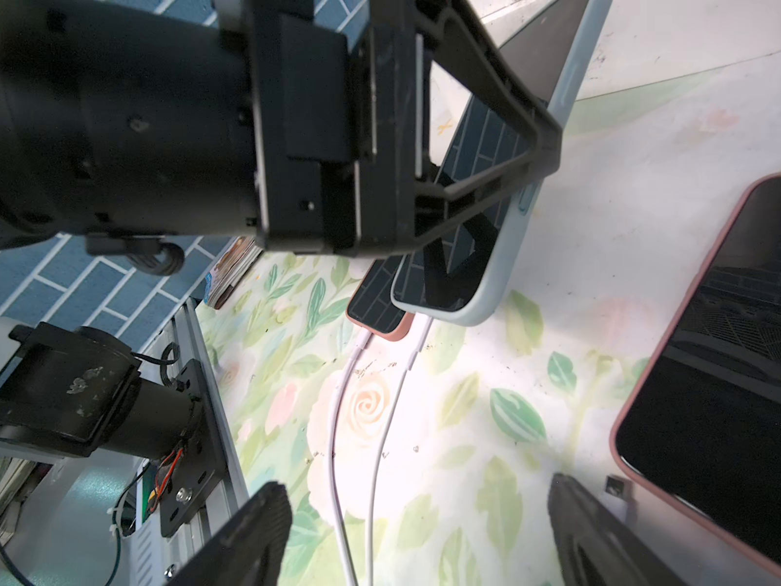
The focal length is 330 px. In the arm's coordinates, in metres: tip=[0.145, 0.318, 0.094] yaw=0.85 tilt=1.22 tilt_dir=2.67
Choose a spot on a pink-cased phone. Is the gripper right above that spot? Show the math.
Pink-cased phone: at (755, 556)
Spot straight below the gripper: (514, 530)
Offset right in the image ≈ 0.079 m
Offset up in the image ≈ -0.012 m
Image right, in the arm's axes = (cos(yaw), sin(yaw)) = (cos(0.85), sin(0.85)) = (0.660, 0.751)
Image up, in the arm's axes = (-sin(yaw), cos(yaw)) = (-0.751, 0.660)
Move = offset right × image right + offset up × image up = 0.079 × (0.660, 0.751) + (-0.012) × (-0.751, 0.660) = (0.061, 0.051) m
New position = tip + move = (0.145, 0.318) + (0.061, 0.051) = (0.206, 0.369) m
Distance to move = √(0.061² + 0.051²) = 0.080 m
Lined up (within 0.02 m)? 0.080 ≥ 0.02, so no
